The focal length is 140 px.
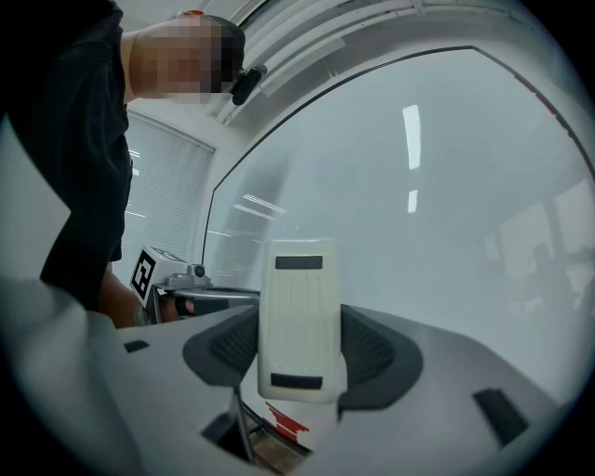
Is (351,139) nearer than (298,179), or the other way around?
(351,139)

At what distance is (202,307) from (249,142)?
1.77 m

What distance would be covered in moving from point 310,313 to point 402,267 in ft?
0.43

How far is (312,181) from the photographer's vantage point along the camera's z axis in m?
0.26

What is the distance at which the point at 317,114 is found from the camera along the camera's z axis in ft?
0.94

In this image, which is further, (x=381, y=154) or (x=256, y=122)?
(x=256, y=122)

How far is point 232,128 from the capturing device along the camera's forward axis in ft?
4.22

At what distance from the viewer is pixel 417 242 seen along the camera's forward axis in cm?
13.5

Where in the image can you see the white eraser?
(299,321)

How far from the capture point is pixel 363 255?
6.89 inches

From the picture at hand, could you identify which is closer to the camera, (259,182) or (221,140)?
(259,182)

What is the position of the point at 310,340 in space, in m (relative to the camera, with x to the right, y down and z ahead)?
(0.007, 0.064, 0.074)

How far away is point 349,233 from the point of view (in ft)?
0.63

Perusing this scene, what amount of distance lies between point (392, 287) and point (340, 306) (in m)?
0.10

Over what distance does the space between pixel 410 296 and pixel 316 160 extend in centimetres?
27.2

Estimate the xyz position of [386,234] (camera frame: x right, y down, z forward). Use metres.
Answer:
(0.111, -0.002, 0.160)

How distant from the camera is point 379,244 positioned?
0.16 m

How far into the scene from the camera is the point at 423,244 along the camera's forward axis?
0.428 ft
